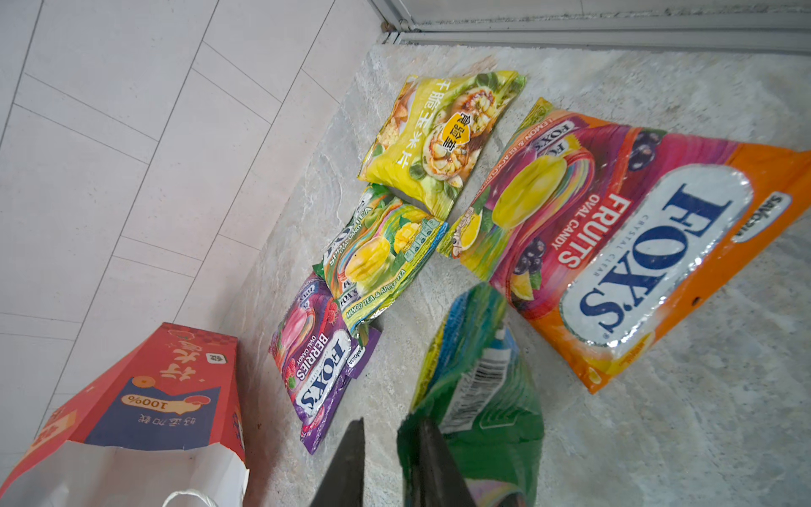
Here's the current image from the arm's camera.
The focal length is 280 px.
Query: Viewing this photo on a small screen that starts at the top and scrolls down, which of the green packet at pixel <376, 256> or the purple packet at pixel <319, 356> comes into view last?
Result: the purple packet
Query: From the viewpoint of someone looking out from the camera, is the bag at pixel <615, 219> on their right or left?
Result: right
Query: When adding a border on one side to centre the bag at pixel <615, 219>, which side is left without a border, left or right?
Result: left
